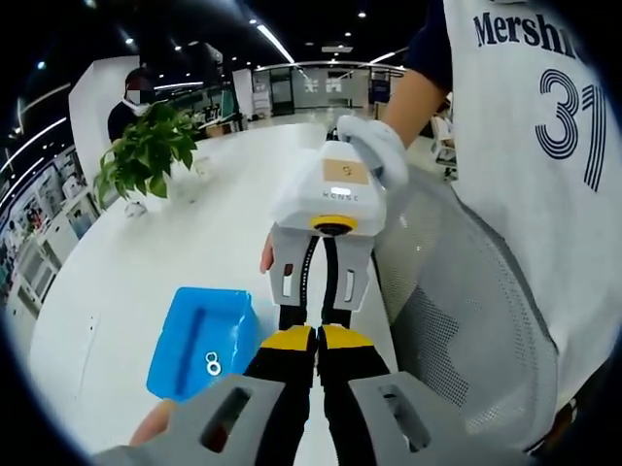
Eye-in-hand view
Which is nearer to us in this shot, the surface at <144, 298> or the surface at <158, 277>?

surface at <144, 298>

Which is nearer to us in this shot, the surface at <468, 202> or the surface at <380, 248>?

surface at <468, 202>

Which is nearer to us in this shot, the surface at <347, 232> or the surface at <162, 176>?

surface at <347, 232>

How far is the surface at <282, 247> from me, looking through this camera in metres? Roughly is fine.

0.16

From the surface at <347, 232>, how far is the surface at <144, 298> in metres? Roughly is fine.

0.41

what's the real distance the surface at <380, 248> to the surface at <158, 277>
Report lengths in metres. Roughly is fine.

0.45

